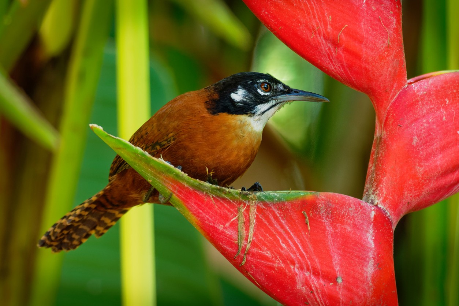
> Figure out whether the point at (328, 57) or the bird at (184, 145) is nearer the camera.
the point at (328, 57)
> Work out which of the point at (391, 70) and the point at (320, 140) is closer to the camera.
the point at (391, 70)
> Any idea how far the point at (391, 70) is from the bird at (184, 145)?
105 mm
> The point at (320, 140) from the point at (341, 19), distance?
232 mm
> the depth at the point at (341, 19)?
224 mm
